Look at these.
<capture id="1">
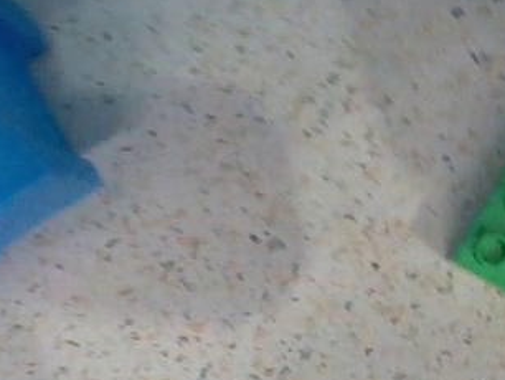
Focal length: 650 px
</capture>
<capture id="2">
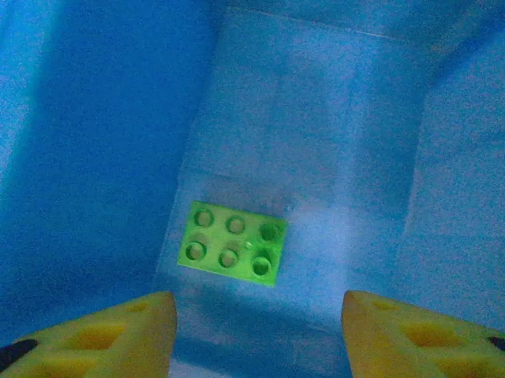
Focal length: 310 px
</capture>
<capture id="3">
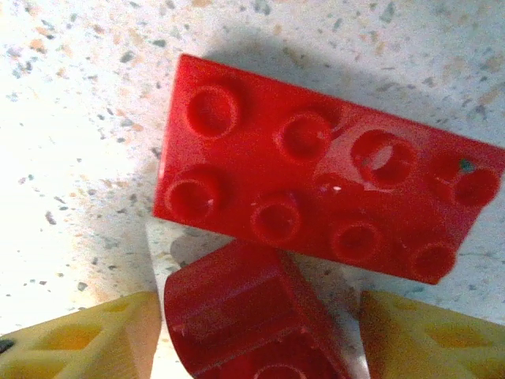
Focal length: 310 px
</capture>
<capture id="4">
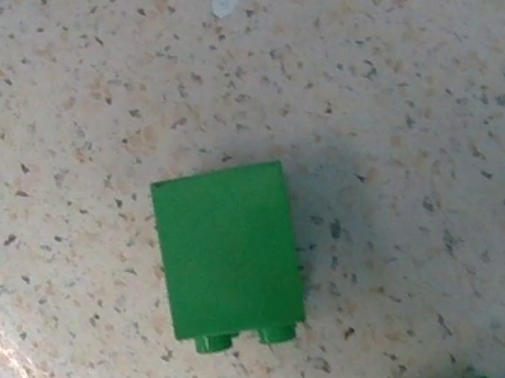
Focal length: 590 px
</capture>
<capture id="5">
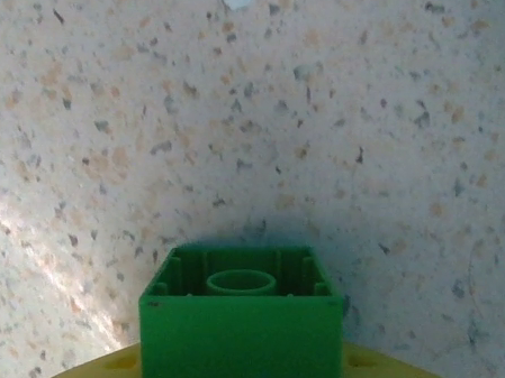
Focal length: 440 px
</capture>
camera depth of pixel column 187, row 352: 66mm.
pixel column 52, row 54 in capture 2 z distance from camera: 70mm.
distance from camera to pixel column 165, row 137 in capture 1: 216mm.
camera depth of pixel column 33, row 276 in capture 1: 221mm.
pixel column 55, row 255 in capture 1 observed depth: 220mm.
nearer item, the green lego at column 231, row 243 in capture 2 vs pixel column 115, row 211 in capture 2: Pixel column 115, row 211 in capture 2.
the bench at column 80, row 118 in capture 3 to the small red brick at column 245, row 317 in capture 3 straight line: 61mm.
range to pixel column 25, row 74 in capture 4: 179mm.
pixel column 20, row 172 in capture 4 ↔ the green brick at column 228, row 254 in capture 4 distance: 77mm.
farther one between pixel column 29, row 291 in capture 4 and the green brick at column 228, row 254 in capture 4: Pixel column 29, row 291 in capture 4.
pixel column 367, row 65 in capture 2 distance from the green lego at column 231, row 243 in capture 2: 127mm.
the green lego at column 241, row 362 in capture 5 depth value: 67mm.
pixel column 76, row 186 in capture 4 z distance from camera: 175mm.
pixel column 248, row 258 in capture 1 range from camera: 206mm.
